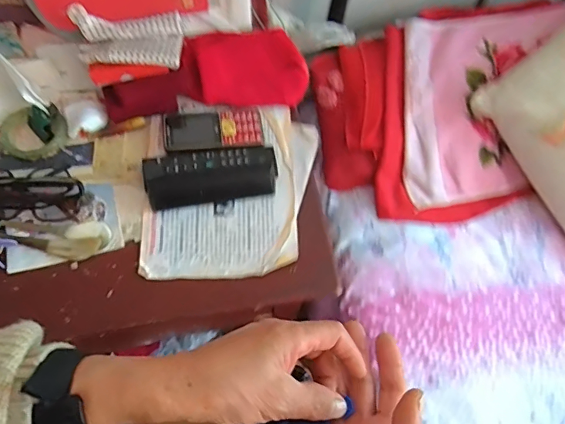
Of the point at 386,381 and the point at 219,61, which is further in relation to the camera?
the point at 219,61

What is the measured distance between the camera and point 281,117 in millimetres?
613

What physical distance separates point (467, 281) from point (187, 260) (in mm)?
493

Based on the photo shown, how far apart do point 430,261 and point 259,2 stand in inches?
19.05

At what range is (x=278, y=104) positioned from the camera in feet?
2.02

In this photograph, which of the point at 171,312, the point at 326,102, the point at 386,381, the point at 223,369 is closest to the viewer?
the point at 223,369

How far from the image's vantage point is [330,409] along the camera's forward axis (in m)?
0.32

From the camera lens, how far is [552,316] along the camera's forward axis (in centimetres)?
77.8

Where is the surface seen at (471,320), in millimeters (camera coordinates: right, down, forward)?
(309, 178, 754)

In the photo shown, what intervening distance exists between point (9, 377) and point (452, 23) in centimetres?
84.4

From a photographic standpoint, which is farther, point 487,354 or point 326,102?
point 326,102

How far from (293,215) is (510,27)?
1.880ft

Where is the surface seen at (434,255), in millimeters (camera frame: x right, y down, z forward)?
(256, 73, 776)

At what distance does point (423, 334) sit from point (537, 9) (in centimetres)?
61.2

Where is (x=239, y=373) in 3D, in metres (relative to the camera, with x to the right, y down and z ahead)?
(-0.027, 0.100, 0.287)

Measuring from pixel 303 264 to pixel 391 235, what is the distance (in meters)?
0.30

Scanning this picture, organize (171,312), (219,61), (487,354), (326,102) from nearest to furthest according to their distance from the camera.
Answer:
(171,312) < (219,61) < (487,354) < (326,102)

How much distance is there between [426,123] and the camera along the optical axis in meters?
0.79

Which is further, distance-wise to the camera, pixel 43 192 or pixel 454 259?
pixel 454 259

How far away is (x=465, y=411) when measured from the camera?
2.287 feet

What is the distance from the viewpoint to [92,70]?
52.5 centimetres

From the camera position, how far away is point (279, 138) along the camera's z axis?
1.967 ft

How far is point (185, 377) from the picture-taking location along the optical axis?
0.28 meters
